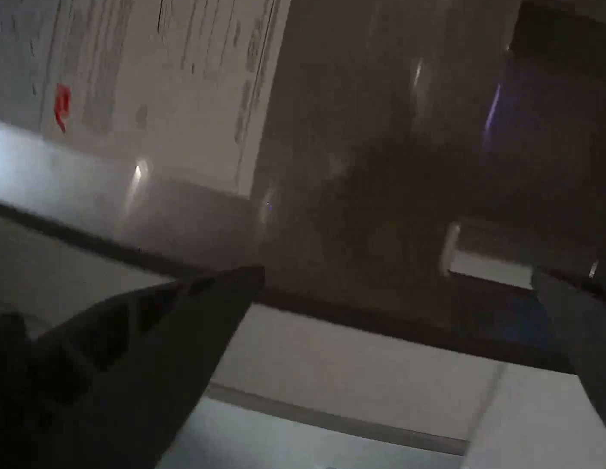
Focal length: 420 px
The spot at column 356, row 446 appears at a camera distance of 3081 mm.
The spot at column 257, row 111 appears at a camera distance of 224 mm.
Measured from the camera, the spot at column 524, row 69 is 186 mm away.
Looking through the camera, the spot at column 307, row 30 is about 205 mm away.
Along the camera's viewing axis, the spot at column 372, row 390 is 687 mm out.
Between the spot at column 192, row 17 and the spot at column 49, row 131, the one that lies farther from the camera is the spot at column 49, row 131.
